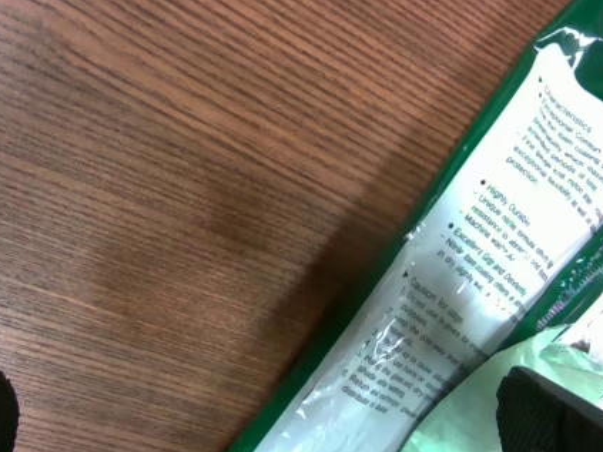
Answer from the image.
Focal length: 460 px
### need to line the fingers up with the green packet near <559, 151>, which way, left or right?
right

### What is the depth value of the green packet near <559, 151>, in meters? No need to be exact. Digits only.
0.14

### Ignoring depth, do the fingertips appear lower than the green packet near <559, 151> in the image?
yes

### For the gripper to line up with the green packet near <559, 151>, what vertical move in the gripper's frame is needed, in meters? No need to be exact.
up: 0.03

